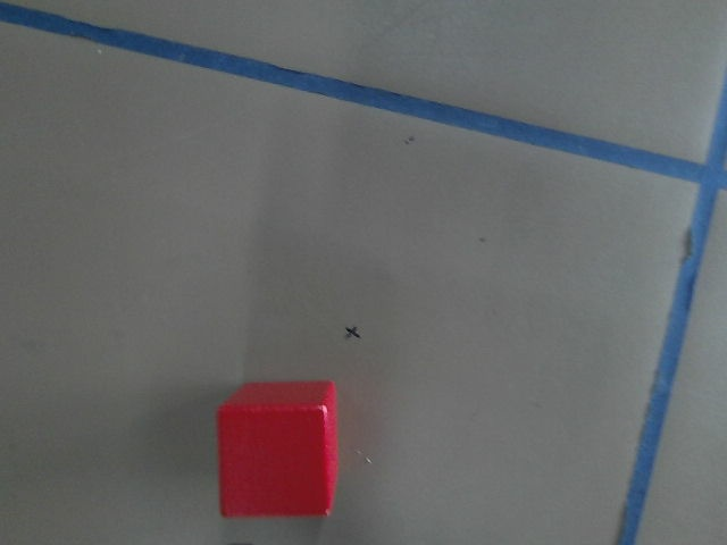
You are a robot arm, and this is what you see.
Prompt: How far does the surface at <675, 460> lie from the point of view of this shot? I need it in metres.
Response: approx. 0.279 metres

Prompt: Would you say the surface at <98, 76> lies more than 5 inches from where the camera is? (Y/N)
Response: Y

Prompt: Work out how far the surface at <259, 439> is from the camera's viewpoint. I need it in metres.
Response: approx. 0.237 metres

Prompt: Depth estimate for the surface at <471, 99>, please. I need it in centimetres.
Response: approx. 27.9 centimetres

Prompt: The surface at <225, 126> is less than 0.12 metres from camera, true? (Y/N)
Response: N

